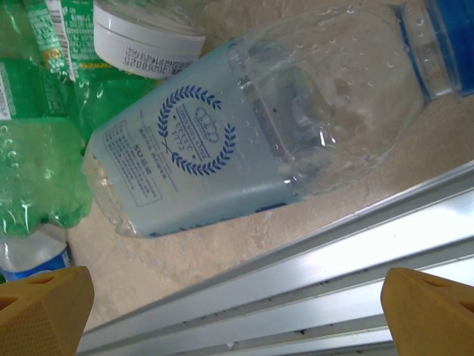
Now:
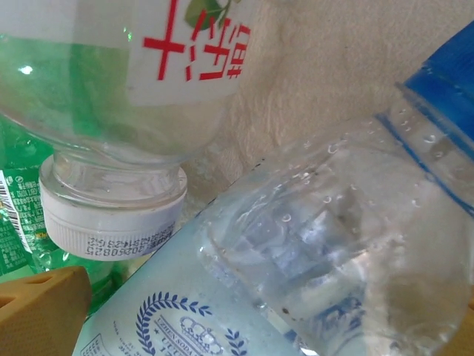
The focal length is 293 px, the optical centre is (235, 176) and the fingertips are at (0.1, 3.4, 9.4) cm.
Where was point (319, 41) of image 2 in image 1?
out of view
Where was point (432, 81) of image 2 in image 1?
out of view
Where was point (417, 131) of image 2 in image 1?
[414, 15]
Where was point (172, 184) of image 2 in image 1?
[197, 26]
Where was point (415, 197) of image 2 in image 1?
[390, 60]
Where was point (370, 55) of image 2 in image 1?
out of view
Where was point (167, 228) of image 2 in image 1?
[185, 62]
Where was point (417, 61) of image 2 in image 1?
out of view
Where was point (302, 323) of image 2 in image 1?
[282, 123]
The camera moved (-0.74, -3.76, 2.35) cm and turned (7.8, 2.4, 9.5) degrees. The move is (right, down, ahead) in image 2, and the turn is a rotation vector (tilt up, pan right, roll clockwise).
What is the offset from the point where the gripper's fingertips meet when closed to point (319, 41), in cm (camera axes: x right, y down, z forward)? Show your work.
Same point in image 1: out of view, so can't triangulate
Depth by eye ~ 8.7 cm
Right of the camera = (x - centre x) * depth / focal length = (319 - 235) * 8.7 / 293 = 2.5 cm
Down from the camera = (y - centre y) * depth / focal length = (41 - 176) * 8.7 / 293 = -4.0 cm
Offset = (right, down, depth) - fingertips = (2.5, -4.0, 8.7) - (0.1, 3.4, 9.4) = (2.4, -7.4, -0.7) cm
Between the fingers? no
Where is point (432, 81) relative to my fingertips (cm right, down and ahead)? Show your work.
Same point in image 1: out of view, so can't triangulate
Depth by eye ~ 7.7 cm
Right of the camera = (x - centre x) * depth / focal length = (432 - 235) * 7.7 / 293 = 5.2 cm
Down from the camera = (y - centre y) * depth / focal length = (81 - 176) * 7.7 / 293 = -2.5 cm
Offset = (right, down, depth) - fingertips = (5.2, -2.5, 7.7) - (0.1, 3.4, 9.4) = (5.1, -5.9, -1.7) cm
Between the fingers? no
